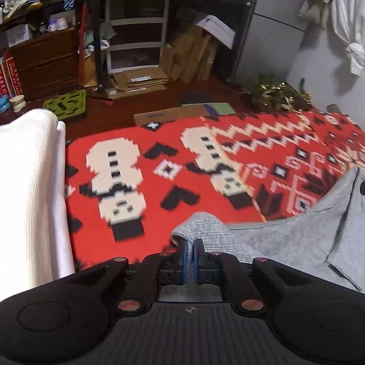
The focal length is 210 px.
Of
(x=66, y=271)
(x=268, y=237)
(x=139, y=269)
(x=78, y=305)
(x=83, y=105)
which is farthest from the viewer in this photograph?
(x=83, y=105)

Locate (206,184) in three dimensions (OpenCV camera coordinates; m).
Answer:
(0.028, 0.002, 0.245)

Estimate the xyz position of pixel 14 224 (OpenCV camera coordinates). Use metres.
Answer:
(-0.118, 0.027, 0.109)

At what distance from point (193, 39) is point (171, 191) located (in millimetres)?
1466

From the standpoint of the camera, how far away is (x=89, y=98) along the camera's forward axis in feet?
4.13

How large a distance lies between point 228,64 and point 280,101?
48.7 centimetres

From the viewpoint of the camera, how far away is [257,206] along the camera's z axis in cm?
23.4

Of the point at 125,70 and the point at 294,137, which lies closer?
the point at 294,137

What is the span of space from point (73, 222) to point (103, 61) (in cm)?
147.1

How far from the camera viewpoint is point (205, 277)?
99mm

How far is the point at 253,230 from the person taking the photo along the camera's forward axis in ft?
0.62

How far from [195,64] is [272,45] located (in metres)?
0.62

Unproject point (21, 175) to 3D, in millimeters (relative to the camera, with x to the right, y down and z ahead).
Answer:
(-131, -8, 134)

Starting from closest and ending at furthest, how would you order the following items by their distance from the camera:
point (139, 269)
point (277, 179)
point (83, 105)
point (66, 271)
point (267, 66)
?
point (139, 269) → point (66, 271) → point (277, 179) → point (83, 105) → point (267, 66)

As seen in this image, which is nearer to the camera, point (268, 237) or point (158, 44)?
point (268, 237)

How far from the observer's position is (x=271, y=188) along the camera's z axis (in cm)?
25.3

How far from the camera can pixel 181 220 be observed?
8.40 inches

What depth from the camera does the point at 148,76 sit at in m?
1.44

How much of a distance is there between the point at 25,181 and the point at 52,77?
1571 millimetres

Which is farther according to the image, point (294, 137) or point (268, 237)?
point (294, 137)

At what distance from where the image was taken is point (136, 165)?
251 millimetres

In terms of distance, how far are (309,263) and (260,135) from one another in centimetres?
21.5

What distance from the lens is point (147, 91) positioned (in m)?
1.36
